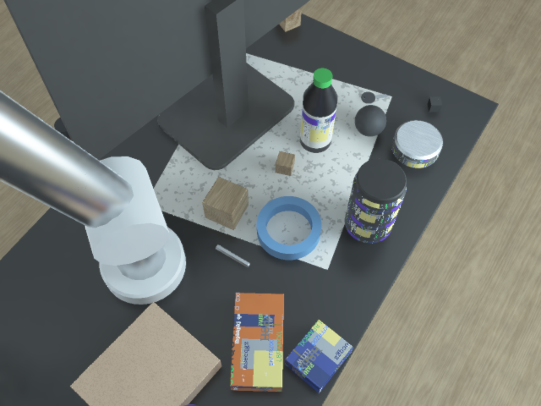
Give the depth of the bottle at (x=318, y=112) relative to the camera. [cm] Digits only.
98.6
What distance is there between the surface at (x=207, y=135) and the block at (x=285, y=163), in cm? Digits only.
15.8
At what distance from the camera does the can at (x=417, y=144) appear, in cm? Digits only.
105.4
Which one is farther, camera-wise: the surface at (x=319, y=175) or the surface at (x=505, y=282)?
surface at (x=505, y=282)
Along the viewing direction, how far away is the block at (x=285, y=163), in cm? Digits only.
104.0
